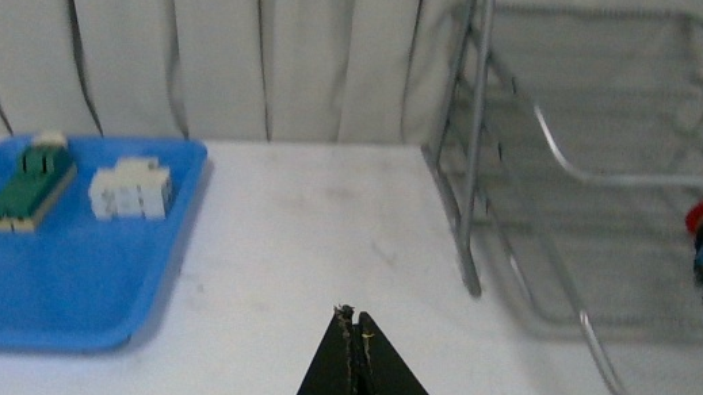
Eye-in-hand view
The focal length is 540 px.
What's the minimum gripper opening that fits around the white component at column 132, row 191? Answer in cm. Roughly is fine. 8 cm.
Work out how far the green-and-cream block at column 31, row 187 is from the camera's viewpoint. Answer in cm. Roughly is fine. 58 cm.
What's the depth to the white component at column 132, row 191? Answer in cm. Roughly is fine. 57 cm.
